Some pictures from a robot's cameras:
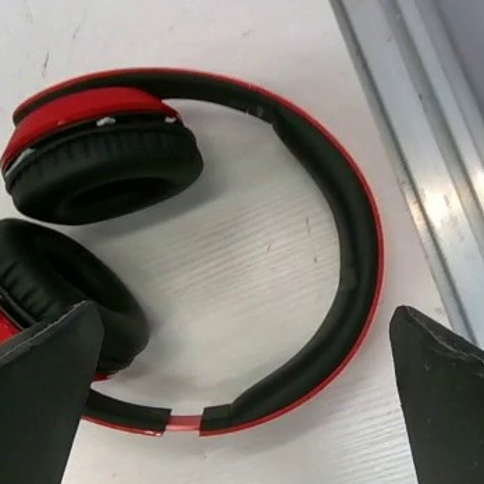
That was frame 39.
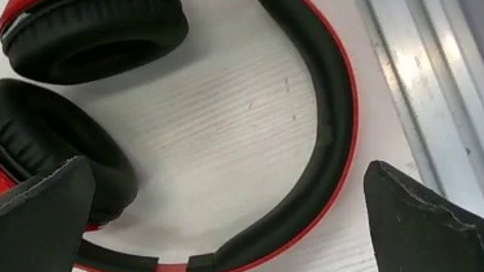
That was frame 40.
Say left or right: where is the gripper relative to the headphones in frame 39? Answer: right
